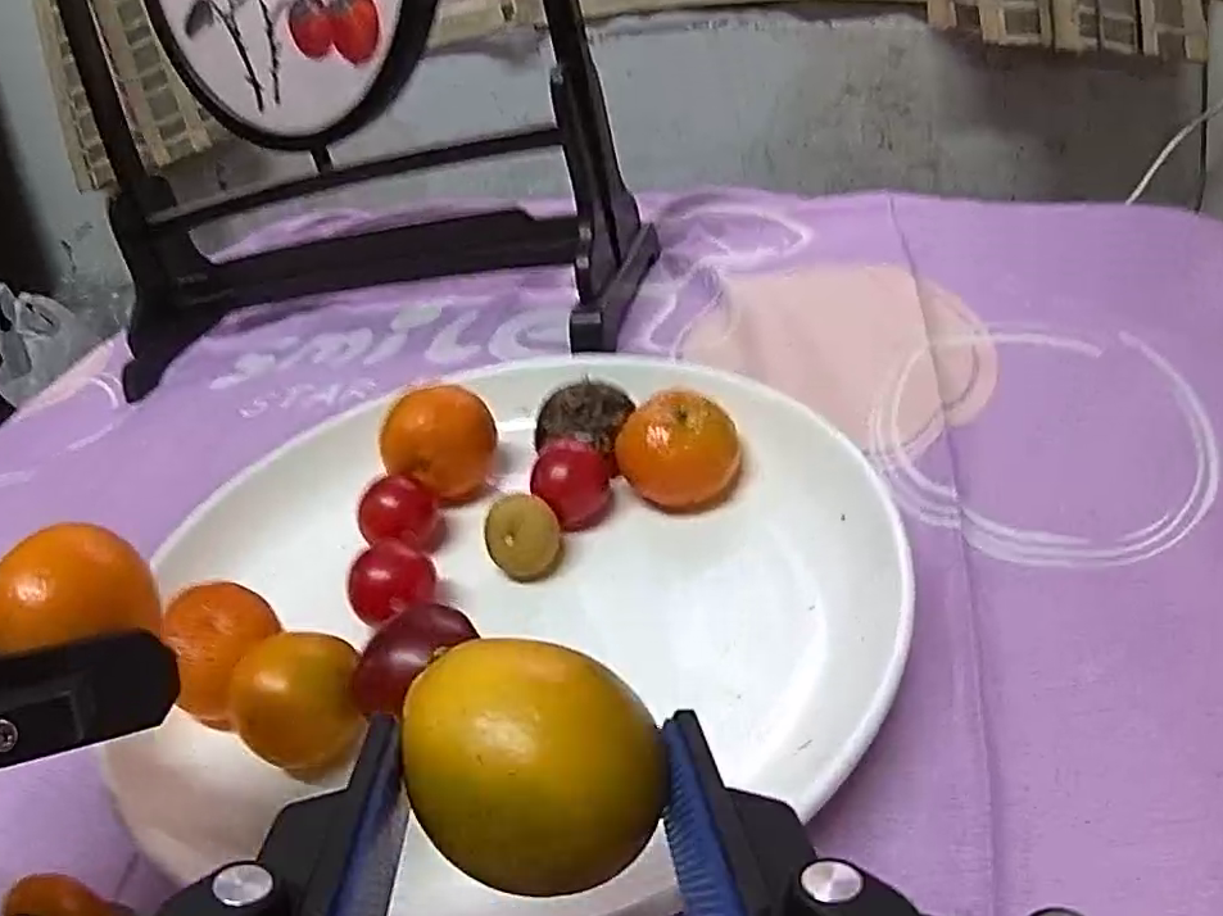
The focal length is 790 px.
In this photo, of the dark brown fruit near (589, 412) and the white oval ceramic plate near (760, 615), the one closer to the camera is the white oval ceramic plate.
